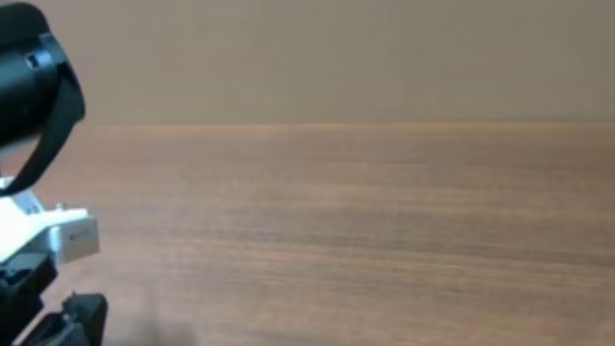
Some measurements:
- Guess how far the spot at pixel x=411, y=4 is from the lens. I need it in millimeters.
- The depth is 593 mm.
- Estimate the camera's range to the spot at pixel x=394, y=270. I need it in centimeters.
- The depth is 42.9 cm.
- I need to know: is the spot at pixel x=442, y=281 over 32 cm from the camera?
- Yes
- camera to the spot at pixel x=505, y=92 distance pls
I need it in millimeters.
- Depth: 599 mm.
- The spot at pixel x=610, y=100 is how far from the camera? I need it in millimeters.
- About 561 mm.
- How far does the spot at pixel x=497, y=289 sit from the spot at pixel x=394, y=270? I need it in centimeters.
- Approximately 7.4 cm.
